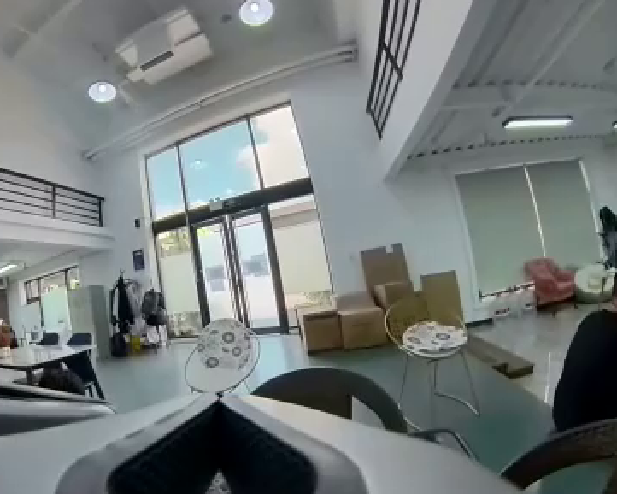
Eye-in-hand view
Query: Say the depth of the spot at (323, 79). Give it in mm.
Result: about 4415 mm
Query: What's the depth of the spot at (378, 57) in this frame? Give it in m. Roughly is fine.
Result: about 3.05 m
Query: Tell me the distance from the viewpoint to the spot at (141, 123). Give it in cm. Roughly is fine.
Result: about 403 cm
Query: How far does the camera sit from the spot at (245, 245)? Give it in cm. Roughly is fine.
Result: about 455 cm
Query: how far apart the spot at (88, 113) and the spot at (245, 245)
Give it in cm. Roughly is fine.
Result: about 452 cm
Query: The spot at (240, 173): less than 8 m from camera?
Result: yep
